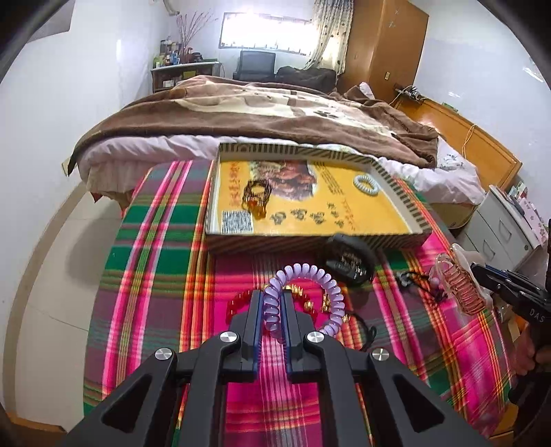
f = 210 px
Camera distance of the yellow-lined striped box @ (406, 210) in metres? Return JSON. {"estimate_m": 0.322}
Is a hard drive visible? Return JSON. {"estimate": false}
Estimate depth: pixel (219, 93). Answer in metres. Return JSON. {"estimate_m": 0.883}
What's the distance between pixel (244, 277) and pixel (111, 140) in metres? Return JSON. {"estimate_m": 0.600}
